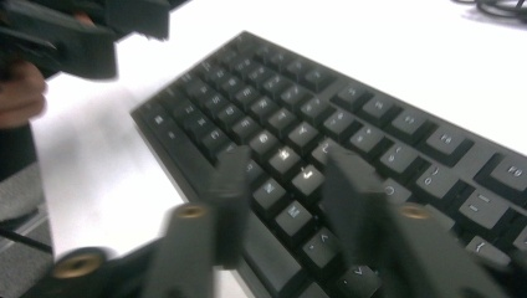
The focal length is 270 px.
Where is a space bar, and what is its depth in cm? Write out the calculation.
Position in the image: (277, 268)
Endpoints: (254, 269), (281, 245)
Span in the image = sqrt((281 - 254)**2 + (269 - 245)**2) = 36 px
Real span ~ 1.6 cm
Distance = focal length * real span / span in the image = 270 * 1.6 / 36 = 12.0 cm
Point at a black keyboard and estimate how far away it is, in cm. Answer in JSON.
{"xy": [259, 97], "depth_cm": 18.6}
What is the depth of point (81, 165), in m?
0.222
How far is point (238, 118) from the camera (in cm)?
18.0
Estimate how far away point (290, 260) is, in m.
0.118
